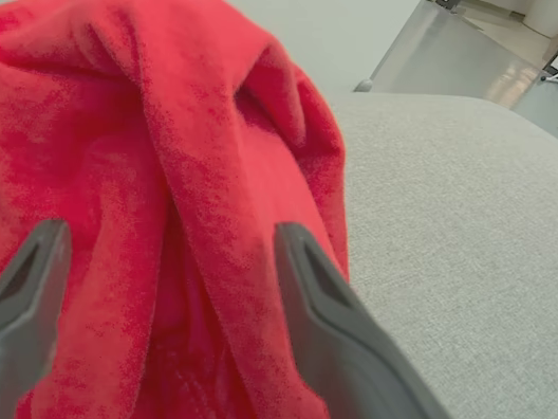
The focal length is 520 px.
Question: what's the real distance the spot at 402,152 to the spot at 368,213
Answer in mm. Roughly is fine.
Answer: About 151 millimetres.

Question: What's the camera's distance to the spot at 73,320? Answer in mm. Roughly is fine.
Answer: About 113 millimetres.

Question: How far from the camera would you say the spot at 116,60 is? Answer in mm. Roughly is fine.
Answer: About 101 millimetres.

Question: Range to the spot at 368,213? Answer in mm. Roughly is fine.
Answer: About 426 millimetres.

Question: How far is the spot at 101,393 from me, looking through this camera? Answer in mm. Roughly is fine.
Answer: About 114 millimetres.

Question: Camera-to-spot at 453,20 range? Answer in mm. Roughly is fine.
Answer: About 4128 millimetres.

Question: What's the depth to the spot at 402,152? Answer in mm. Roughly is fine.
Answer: About 555 millimetres.

